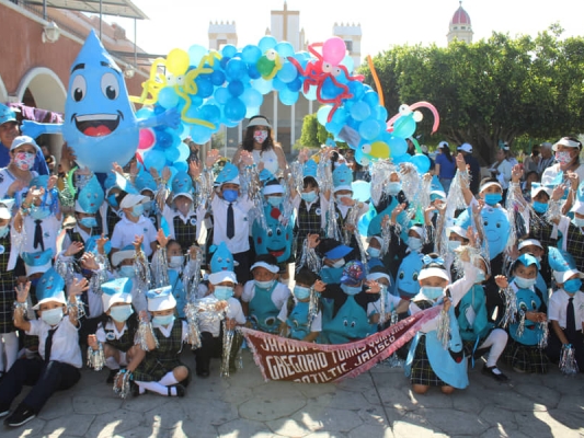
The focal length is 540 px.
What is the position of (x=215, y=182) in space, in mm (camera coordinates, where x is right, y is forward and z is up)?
(-736, 5129, 352)

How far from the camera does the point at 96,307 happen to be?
4.28m

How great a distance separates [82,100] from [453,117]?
40.2 ft

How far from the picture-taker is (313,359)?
392 centimetres

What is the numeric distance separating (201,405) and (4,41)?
10.8 meters

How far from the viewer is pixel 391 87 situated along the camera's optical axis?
56.7 feet

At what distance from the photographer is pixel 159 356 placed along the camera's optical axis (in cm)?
379

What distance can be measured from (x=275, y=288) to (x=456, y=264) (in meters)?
1.48

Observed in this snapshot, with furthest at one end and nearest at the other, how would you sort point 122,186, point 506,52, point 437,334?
point 506,52 > point 122,186 > point 437,334

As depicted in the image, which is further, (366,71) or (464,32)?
(464,32)

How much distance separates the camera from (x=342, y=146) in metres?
21.1

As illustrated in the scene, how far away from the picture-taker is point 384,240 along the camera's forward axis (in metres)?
5.25

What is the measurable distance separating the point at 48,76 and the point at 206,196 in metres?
10.6

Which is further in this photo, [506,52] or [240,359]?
[506,52]

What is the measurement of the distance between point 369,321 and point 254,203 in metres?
1.58

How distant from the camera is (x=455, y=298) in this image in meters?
3.81

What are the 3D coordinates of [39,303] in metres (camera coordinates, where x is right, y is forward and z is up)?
(-1.71, 3.60, -0.58)

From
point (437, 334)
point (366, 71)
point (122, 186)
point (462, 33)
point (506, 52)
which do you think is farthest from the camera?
point (462, 33)

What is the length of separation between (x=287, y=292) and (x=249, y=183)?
1.17 m

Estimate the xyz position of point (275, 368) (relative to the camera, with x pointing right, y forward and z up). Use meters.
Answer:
(-0.12, 3.96, -1.10)

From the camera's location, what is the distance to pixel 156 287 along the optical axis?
4.40 metres

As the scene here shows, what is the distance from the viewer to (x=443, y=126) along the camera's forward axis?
1582cm

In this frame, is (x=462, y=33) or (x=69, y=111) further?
(x=462, y=33)
